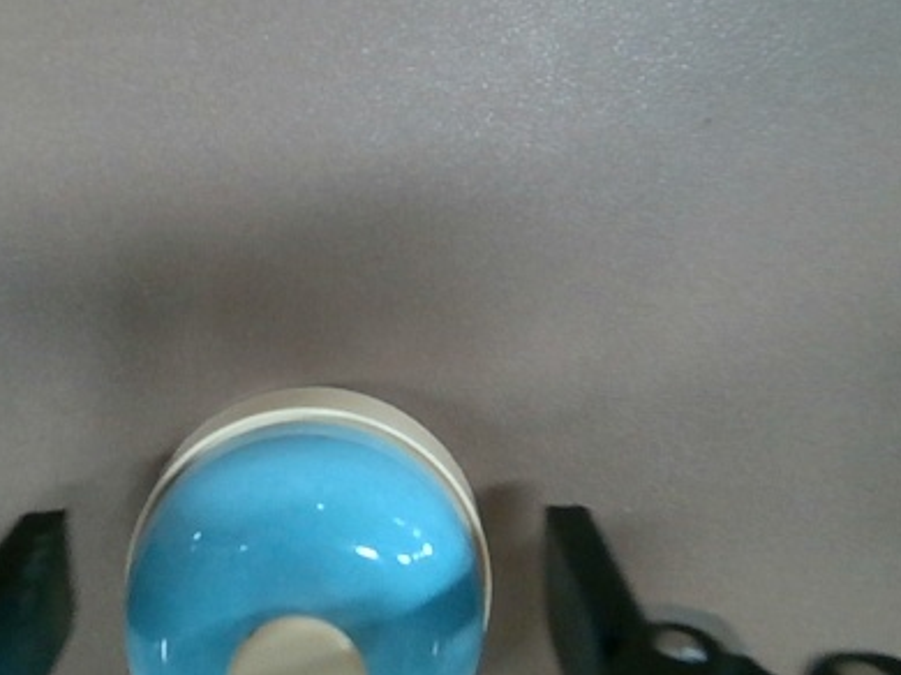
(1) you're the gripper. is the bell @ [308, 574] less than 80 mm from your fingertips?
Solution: yes
